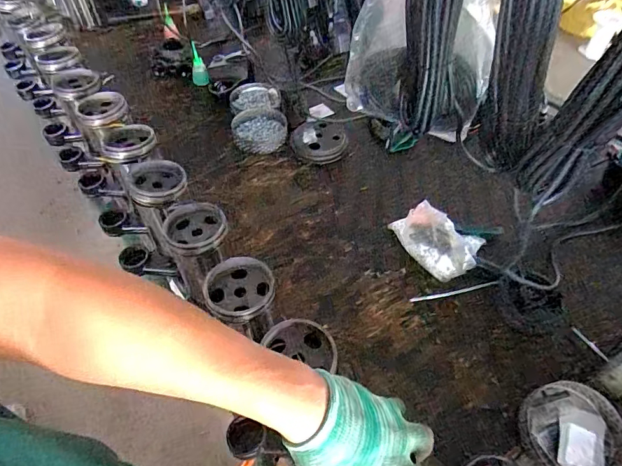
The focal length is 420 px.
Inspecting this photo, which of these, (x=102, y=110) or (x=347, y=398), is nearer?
(x=347, y=398)

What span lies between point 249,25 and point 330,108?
18.04 inches

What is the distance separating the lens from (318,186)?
93.5 cm

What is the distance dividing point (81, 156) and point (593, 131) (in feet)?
3.161

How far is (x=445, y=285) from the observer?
0.755 meters

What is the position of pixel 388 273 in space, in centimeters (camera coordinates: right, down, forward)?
(14.3, 7.5, 77.2)

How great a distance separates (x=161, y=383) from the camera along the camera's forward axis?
34.2cm

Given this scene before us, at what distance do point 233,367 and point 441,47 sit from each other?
0.419m

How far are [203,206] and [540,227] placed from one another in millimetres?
622

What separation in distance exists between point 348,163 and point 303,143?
117mm

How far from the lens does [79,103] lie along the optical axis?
2.720 ft

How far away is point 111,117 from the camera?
2.572 ft

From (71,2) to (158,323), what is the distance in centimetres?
145.2

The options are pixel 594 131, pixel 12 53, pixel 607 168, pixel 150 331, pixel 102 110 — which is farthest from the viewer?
pixel 12 53

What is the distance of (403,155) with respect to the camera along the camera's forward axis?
3.277 feet

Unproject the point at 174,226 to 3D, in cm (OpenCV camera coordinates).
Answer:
(-20.4, -1.0, 61.9)

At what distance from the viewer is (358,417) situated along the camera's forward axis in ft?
1.233

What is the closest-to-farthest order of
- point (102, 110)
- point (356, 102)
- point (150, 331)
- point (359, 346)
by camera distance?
point (150, 331)
point (356, 102)
point (359, 346)
point (102, 110)

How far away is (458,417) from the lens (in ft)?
1.988

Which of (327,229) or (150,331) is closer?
(150,331)

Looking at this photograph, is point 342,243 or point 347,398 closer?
point 347,398

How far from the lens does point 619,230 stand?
32.44 inches

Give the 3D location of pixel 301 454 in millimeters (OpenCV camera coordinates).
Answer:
(-8, 188, 352)
